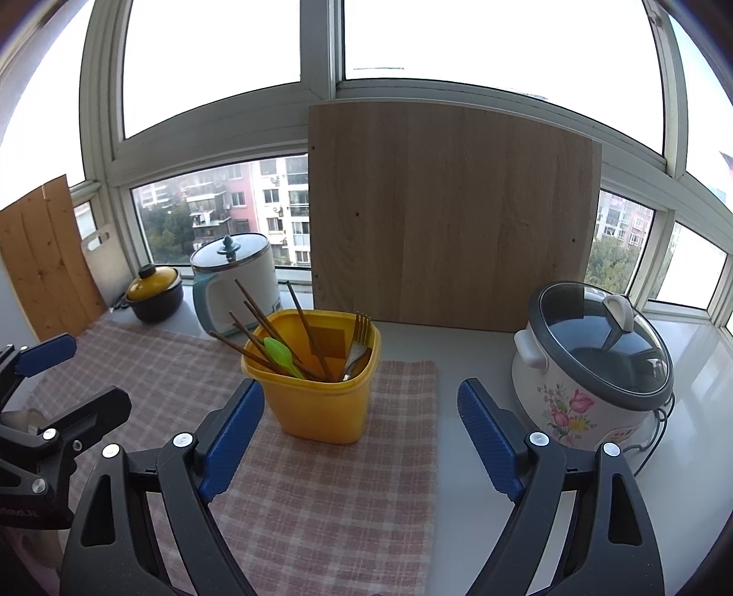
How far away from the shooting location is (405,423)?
36.2 cm

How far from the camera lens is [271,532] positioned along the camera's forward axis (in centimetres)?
23.2

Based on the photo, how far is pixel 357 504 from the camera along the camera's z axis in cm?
26.9

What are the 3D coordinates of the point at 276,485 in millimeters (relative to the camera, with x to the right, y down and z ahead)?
(-104, 223, 285)

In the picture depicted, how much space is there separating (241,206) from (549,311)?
27.19 inches

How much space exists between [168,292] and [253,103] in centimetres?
45.4

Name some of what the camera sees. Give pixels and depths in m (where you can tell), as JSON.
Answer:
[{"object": "green spoon", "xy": [280, 353], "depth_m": 0.297}, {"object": "yellow plastic holder", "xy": [321, 389], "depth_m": 0.252}, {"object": "flowered rice cooker", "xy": [590, 367]}, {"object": "wooden board", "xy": [449, 215], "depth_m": 0.447}, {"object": "metal fork", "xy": [360, 334], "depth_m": 0.339}]

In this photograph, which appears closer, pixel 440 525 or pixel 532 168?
pixel 440 525

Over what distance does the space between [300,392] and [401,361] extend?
24.2 centimetres

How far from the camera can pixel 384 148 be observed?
417 mm

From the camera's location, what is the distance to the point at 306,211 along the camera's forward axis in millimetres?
616

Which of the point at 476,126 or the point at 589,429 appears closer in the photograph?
the point at 589,429

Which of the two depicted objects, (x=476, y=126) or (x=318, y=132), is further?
(x=318, y=132)

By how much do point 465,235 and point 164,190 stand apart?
792 millimetres

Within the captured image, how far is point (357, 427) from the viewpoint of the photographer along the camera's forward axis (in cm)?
31.8

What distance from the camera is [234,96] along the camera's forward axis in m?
0.422

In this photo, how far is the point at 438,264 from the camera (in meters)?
0.488

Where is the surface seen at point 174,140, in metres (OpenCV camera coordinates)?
(-0.442, -0.390, 0.473)
